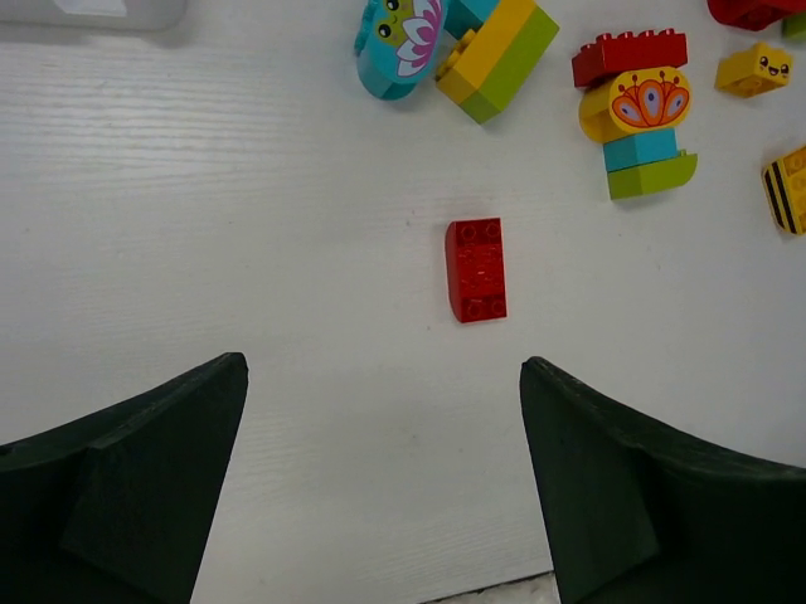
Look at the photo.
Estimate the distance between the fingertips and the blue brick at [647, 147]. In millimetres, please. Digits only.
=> 259
